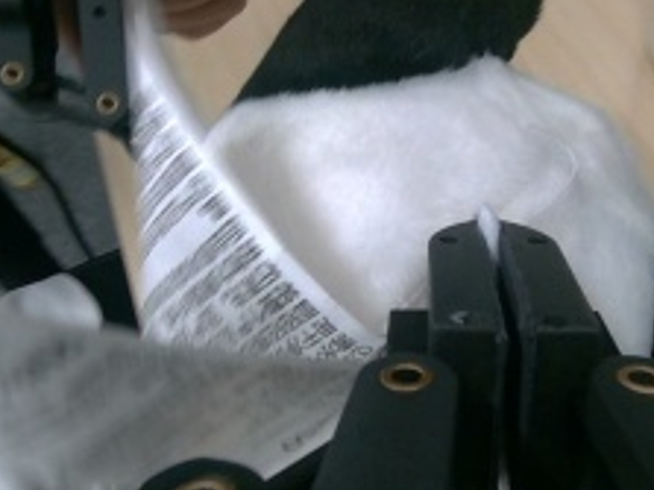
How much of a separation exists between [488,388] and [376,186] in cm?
5.7

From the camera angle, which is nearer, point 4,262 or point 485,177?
point 485,177

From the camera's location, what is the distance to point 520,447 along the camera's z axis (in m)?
0.074

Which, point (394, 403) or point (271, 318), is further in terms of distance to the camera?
point (271, 318)

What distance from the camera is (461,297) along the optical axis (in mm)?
78

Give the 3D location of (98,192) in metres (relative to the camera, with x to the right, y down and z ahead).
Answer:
(-0.431, -0.103, 1.296)

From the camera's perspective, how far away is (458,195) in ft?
0.376

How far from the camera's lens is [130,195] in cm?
40.1

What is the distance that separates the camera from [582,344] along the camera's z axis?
0.226 feet

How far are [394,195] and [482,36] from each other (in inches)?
2.14

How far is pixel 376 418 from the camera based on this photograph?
0.202ft

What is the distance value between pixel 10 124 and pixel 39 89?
1.427m

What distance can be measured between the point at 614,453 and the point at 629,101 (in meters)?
0.331

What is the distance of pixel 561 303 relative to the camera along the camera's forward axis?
0.245 ft

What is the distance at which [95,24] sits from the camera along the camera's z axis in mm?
168

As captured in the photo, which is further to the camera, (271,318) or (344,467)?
(271,318)

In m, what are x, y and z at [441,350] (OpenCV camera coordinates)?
(0.013, 0.012, 0.073)

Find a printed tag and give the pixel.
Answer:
(200, 239)
